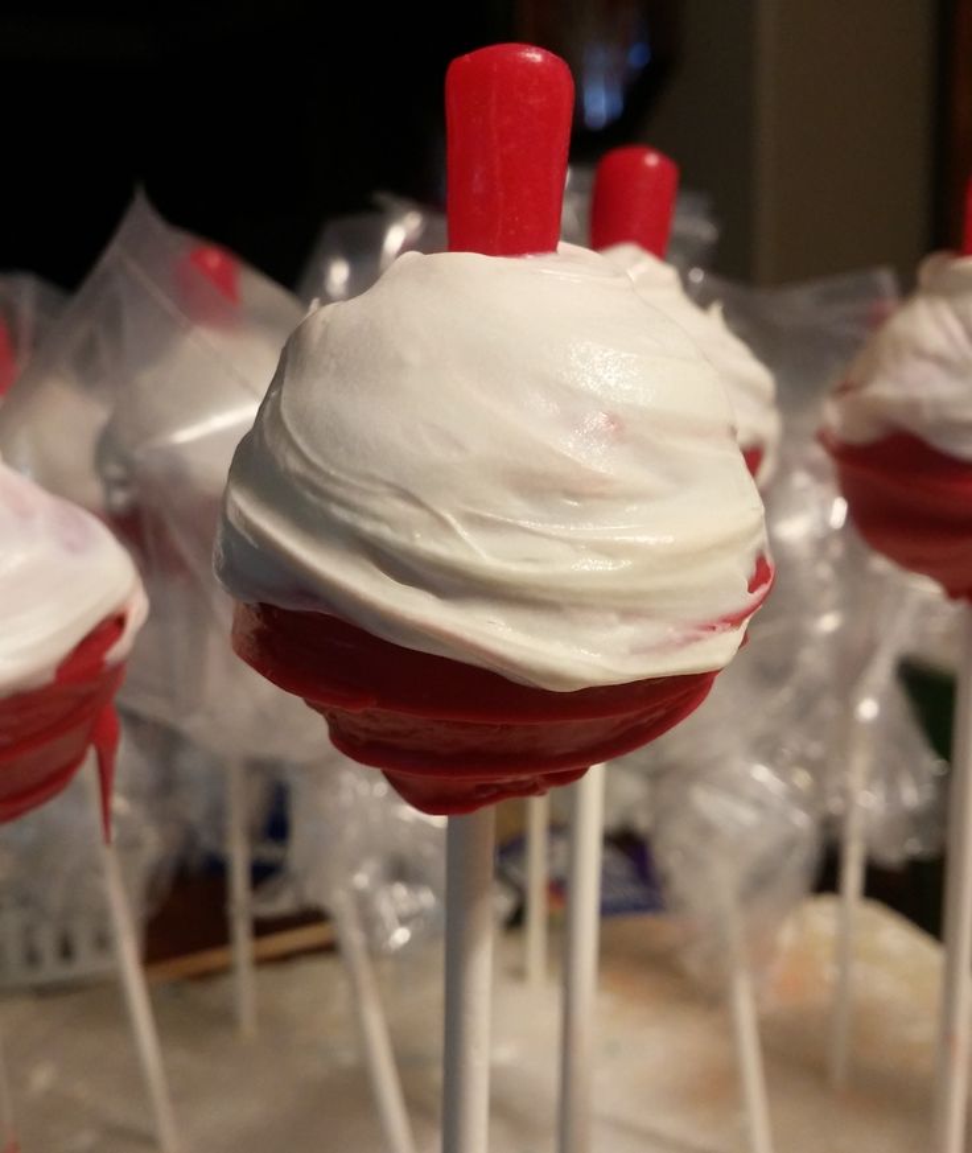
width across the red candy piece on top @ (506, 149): 1.0 centimeters.
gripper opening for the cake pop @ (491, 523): 4.5 centimeters.
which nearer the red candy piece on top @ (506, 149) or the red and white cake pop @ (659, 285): The red candy piece on top.
